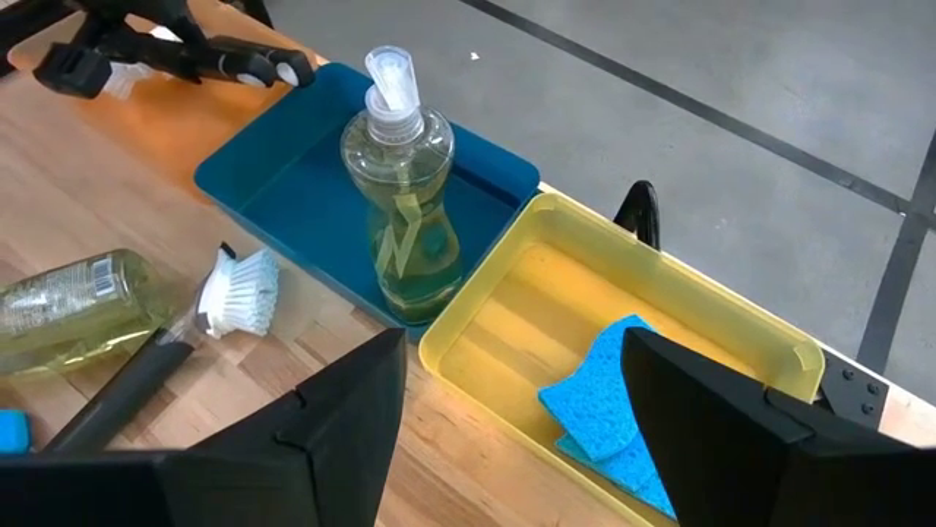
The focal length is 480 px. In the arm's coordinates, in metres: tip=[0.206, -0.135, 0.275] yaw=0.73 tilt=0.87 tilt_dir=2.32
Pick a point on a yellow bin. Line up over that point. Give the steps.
Yellow bin: pixel (688, 316)
Spot straight below the gripper: (499, 473)
Error right in the image ≈ 0.169 m
Error up in the image ≈ 0.125 m
Image right, in the arm's axes = (cos(yaw), sin(yaw)) = (cos(0.73), sin(0.73)) = (0.745, 0.667)
Image up, in the arm's axes = (-sin(yaw), cos(yaw)) = (-0.667, 0.745)
Move = error right × image right + error up × image up = 0.169 × (0.745, 0.667) + 0.125 × (-0.667, 0.745) = (0.043, 0.206) m
Target = tip + move = (0.206, -0.135) + (0.043, 0.206) = (0.249, 0.071) m
Length of the move = √(0.043² + 0.206²) = 0.210 m
Lined up before the move (within 0.02 m)? 0.210 ≥ 0.02, so no
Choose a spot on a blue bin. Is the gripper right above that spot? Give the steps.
Blue bin: pixel (293, 191)
Spot straight below the gripper: (499, 473)
Error right in the image ≈ -0.204 m
Error up in the image ≈ 0.261 m
Image right, in the arm's axes = (cos(yaw), sin(yaw)) = (cos(0.73), sin(0.73)) = (0.745, 0.667)
Image up, in the arm's axes = (-sin(yaw), cos(yaw)) = (-0.667, 0.745)
Move = error right × image right + error up × image up = -0.204 × (0.745, 0.667) + 0.261 × (-0.667, 0.745) = (-0.326, 0.058) m
Target = tip + move = (0.206, -0.135) + (-0.326, 0.058) = (-0.120, -0.077) m
Length of the move = √((-0.326)² + 0.058²) = 0.331 m
Lined up (within 0.02 m)? 0.331 ≥ 0.02, so no
